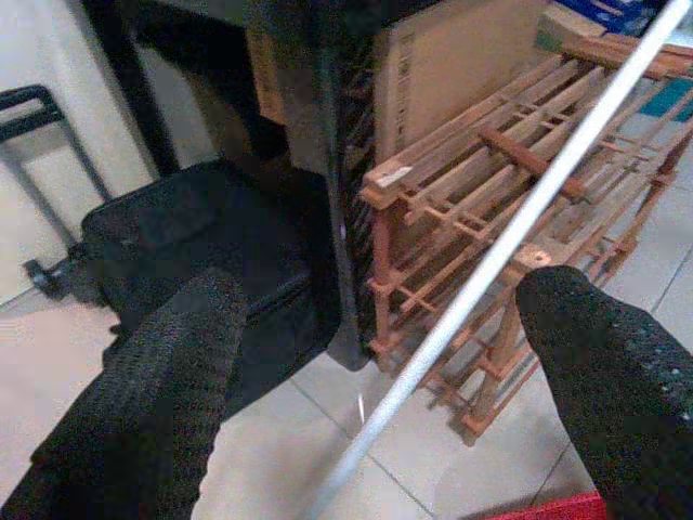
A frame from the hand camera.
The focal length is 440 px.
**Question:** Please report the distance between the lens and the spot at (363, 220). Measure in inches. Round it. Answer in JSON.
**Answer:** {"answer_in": 24}

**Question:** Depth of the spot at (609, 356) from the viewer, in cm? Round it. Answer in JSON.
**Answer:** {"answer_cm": 7}

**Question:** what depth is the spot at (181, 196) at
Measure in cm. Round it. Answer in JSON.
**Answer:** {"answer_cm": 92}

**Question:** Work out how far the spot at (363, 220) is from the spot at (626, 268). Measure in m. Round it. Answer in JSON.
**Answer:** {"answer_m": 0.74}

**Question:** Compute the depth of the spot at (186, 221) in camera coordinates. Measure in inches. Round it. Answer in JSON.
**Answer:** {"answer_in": 35}

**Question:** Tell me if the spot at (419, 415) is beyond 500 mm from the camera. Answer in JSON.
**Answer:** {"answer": true}

